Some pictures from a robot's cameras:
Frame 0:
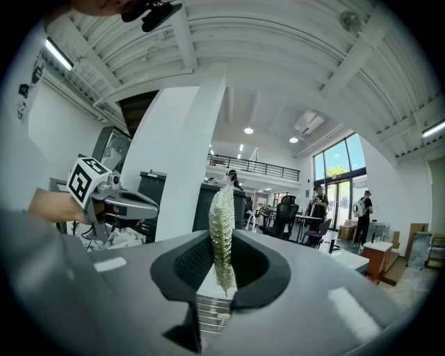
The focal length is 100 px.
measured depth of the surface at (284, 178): 6.0 m
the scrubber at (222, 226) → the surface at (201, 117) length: 0.9 m
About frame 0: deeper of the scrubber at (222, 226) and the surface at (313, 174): the surface at (313, 174)
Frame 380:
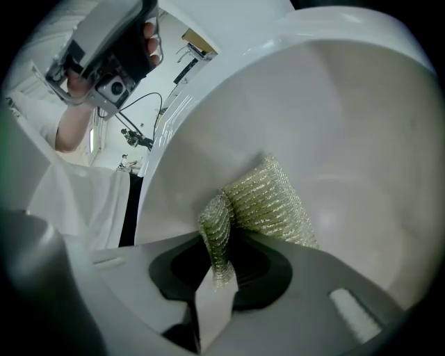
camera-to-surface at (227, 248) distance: 0.1 m
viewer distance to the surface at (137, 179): 0.3 m
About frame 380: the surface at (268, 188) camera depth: 0.1 m
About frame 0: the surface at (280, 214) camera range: 1.6 m
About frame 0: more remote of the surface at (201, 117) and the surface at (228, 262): the surface at (201, 117)
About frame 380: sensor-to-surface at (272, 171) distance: 0.1 m
